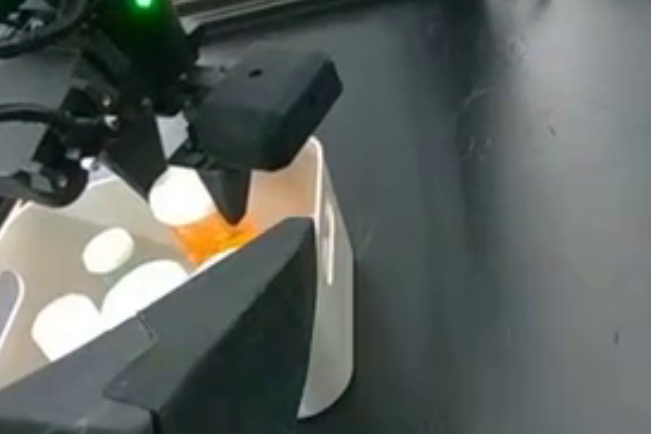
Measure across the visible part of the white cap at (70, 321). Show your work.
True size ≈ 3.6 cm
Edge pixels: (36, 343), (94, 306)
Size in the image = √((94 - 36)² + (343 - 306)²) = 69 px
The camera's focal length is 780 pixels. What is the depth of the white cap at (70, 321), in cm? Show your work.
Distance = focal length × true size / size in the image = 780 × 3.6 / 69 = 40.7 cm
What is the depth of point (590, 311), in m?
0.41
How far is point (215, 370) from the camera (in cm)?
6.7
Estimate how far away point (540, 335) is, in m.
0.41
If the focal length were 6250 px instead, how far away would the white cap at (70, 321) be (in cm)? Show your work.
Distance = focal length × true size / size in the image = 6250 × 3.6 / 69 = 326.1 cm
